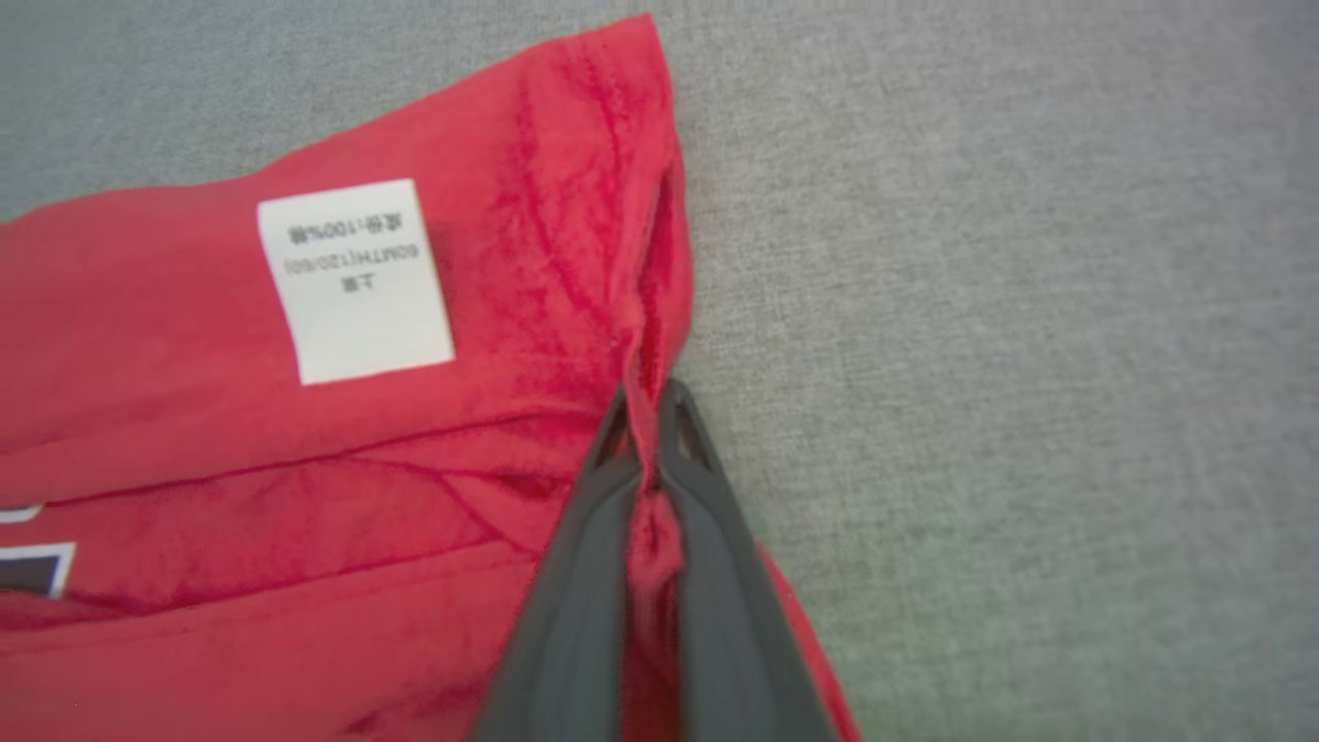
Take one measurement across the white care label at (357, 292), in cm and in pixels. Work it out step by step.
Actual size ≈ 3.3 cm
Opposite edges: (333, 190), (377, 373)
Size in pixels = √((377 − 333)² + (373 − 190)²) = 188 px
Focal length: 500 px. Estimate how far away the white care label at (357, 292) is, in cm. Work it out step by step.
Depth = focal length × actual size ÷ size in pixels = 500 × 3.3 ÷ 188 = 8.8 cm
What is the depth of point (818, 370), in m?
0.096
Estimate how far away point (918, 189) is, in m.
0.105
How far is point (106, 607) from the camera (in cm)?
9.3
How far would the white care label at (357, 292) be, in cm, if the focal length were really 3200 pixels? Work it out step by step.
Depth = focal length × actual size ÷ size in pixels = 3200 × 3.3 ÷ 188 = 56.2 cm
